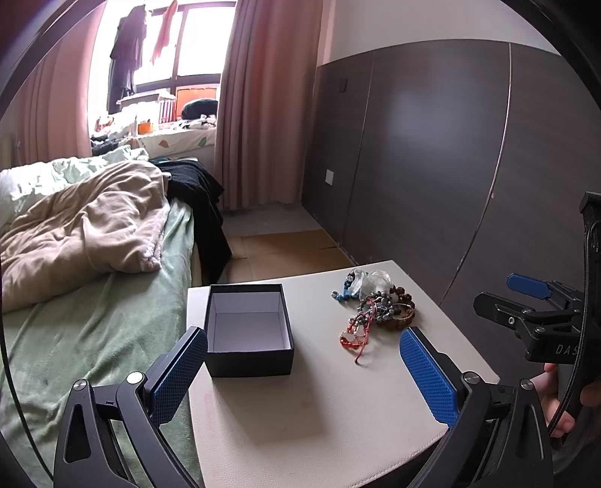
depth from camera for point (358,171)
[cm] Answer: ~113.3 cm
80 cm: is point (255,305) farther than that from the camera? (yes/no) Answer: no
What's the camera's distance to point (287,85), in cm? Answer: ~124.3 cm
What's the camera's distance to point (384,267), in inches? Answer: ~19.3 in
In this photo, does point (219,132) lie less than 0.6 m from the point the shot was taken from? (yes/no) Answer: no
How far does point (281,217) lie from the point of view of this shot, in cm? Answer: ~170.3 cm
